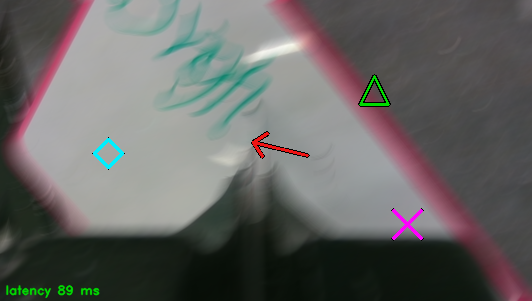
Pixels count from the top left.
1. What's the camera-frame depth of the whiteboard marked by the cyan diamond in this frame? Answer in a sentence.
It's 24.9 cm away.
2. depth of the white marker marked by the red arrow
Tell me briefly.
Roughly 15.9 cm from the viewpoint.
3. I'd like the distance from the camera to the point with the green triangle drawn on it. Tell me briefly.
Maybe 39.9 cm.
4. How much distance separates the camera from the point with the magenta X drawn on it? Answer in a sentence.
That's 18.2 cm.
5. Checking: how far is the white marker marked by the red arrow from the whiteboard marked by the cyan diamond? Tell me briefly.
Straight line: 15.7 cm.
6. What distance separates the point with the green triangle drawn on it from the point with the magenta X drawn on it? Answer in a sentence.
They're about 25.9 cm apart.
